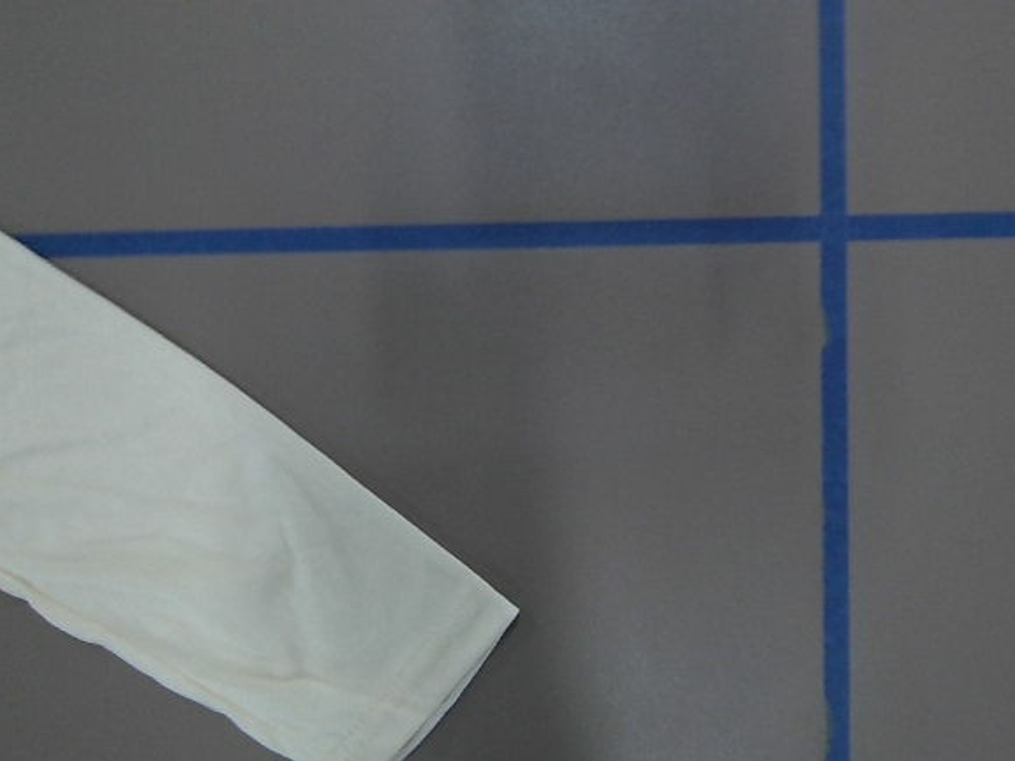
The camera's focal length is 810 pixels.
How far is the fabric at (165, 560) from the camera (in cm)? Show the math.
Real size ≈ 11.5 cm
Edge pixels: (108, 647), (265, 411)
Size in the image = √((265 − 108)² + (647 − 411)²) = 283 px
Distance = focal length × real size ÷ size in the image = 810 × 11.5 ÷ 283 = 32.9 cm
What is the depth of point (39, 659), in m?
0.328
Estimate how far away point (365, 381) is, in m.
0.319
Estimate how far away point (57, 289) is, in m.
0.323
